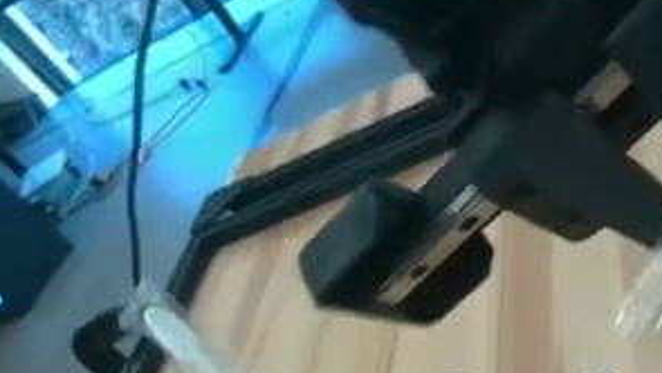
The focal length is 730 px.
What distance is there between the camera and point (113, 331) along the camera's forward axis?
67.7 centimetres

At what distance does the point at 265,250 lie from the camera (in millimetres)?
690

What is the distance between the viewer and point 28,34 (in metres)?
5.327

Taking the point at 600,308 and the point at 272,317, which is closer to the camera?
the point at 600,308

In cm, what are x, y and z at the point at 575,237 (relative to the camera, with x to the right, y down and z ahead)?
(6.7, 1.3, 19.1)

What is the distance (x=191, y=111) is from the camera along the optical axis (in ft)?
14.834

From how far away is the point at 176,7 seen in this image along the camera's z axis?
5.043 m

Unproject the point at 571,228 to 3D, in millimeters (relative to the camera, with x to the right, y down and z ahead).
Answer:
(64, 11, 187)

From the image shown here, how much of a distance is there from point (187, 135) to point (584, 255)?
12.906 feet

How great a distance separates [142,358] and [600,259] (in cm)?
40.7

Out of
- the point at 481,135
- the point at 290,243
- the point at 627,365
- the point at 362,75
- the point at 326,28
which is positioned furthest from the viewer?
the point at 326,28

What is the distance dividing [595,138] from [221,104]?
13.886 ft

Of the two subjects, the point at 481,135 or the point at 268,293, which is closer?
the point at 481,135

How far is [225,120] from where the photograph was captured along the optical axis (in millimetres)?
4057

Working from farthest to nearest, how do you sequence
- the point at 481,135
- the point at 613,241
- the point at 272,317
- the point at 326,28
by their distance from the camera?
the point at 326,28, the point at 272,317, the point at 613,241, the point at 481,135

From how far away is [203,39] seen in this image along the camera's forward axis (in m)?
5.080

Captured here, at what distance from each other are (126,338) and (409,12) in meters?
0.580

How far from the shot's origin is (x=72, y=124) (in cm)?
511.2

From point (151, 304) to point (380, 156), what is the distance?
0.354m

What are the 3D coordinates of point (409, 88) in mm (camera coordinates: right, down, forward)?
(83, -99, 763)

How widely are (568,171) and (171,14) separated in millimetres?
5126

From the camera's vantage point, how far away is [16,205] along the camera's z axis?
12.540 feet

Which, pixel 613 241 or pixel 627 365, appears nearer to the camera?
pixel 627 365
